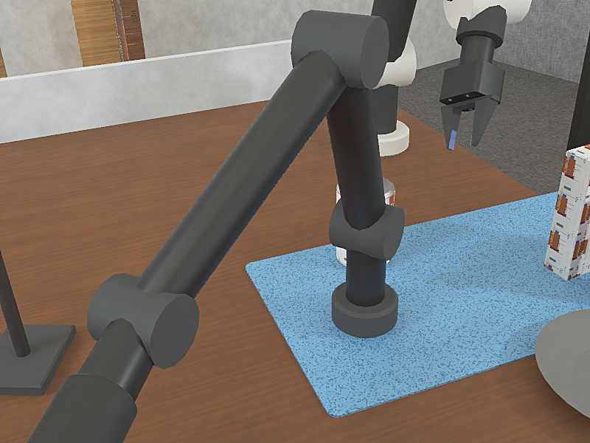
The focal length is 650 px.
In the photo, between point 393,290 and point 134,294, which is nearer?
point 134,294

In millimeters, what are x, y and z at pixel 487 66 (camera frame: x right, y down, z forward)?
(264, -212, 892)

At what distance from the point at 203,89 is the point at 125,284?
0.94m

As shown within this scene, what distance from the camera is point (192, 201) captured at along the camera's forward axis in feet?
3.41

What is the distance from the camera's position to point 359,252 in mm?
697

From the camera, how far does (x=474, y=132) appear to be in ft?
2.94

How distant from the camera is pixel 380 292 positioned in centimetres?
72.8

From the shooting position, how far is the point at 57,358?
71.0cm

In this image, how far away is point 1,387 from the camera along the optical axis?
67.2 cm

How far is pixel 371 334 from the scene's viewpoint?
0.73 m

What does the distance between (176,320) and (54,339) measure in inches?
12.03

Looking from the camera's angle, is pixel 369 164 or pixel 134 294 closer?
pixel 134 294

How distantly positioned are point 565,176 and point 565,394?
27.4 centimetres

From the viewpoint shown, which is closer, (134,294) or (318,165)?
(134,294)

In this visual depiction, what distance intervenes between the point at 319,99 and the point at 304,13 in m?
0.08

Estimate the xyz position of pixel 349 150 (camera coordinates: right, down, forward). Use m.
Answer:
(0.050, -0.066, 0.600)

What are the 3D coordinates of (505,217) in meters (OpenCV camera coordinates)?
(0.312, -0.006, 0.964)

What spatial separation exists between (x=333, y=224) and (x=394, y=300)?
0.12 m

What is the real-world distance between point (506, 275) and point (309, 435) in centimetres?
36.1

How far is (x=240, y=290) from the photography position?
0.83 m

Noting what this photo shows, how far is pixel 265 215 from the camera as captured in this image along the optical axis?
99.5 centimetres

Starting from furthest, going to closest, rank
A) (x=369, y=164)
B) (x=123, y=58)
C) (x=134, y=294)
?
(x=123, y=58), (x=369, y=164), (x=134, y=294)

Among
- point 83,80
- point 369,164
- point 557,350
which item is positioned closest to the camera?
point 369,164
